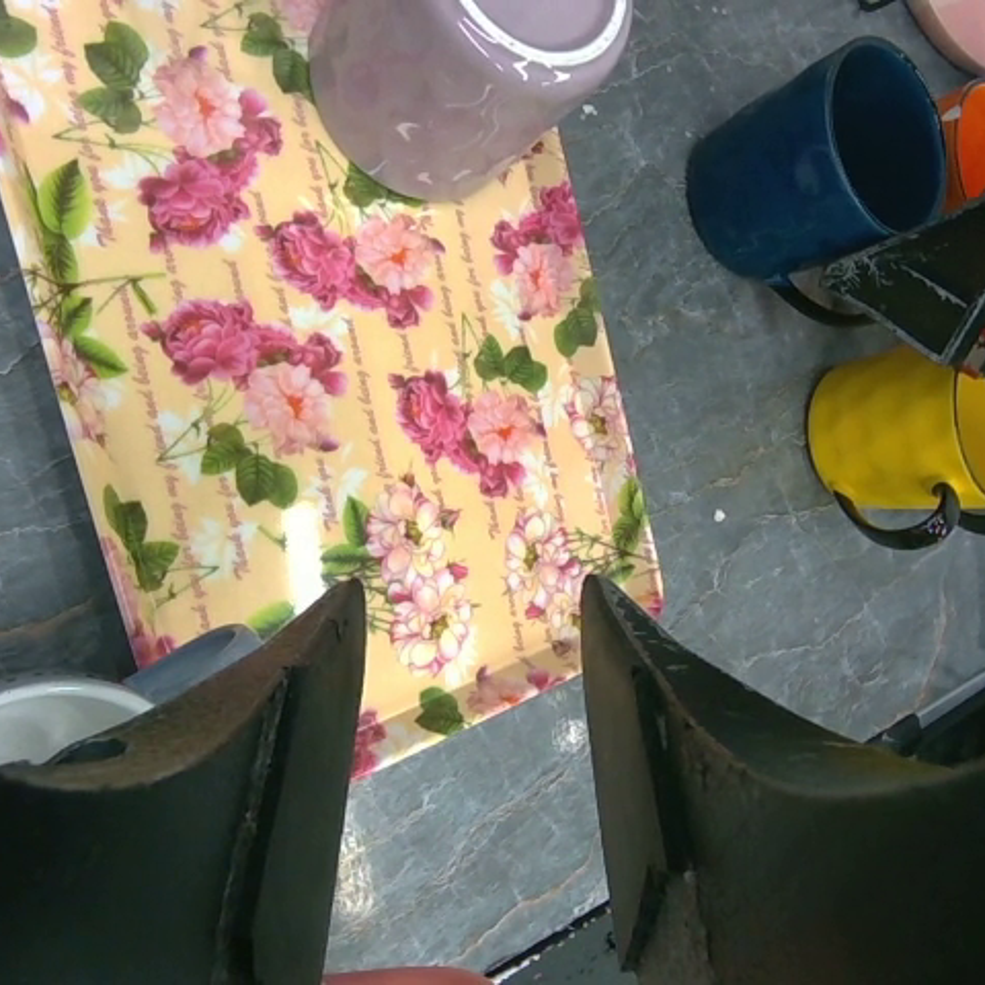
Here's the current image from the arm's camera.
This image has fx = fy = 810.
Q: Getting the lilac mug to the white cup means moving it which way on screen, right or left?
A: left
Q: To reach the lilac mug in this image, which way should the white cup go vertically?
A: up
